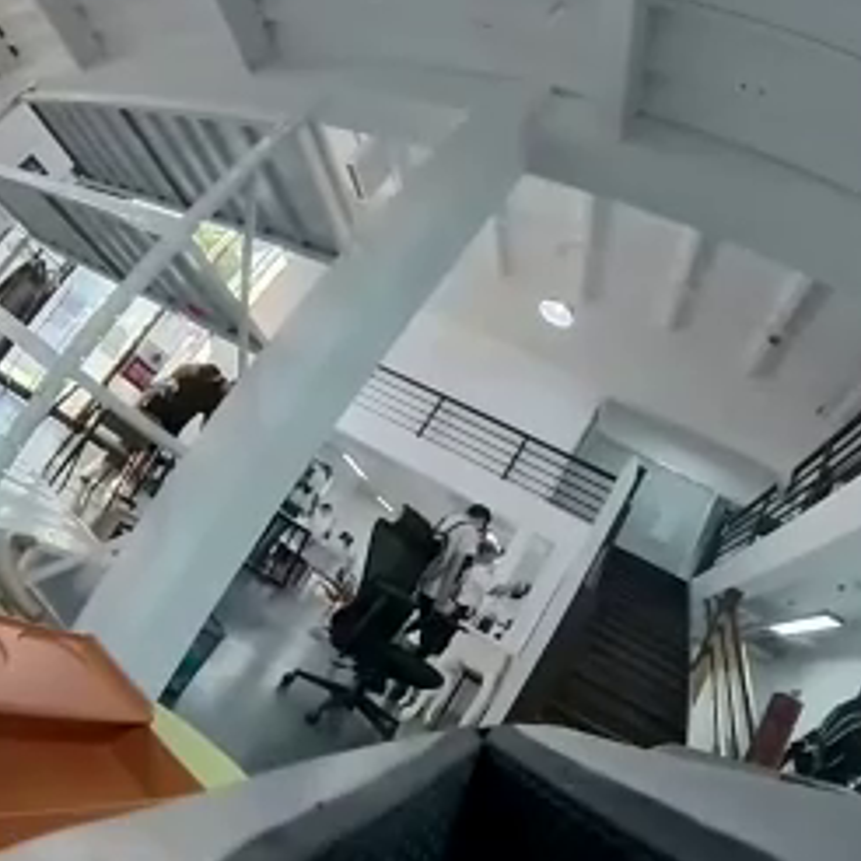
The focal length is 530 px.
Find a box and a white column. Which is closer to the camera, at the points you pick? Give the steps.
Box: at (12, 733), depth: about 32.7 cm
White column: at (229, 484), depth: about 138.1 cm
Compare the depths: 32.7 < 138.1
Answer: box
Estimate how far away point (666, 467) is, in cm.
779.7
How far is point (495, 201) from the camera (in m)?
1.928
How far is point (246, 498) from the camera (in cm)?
145.7
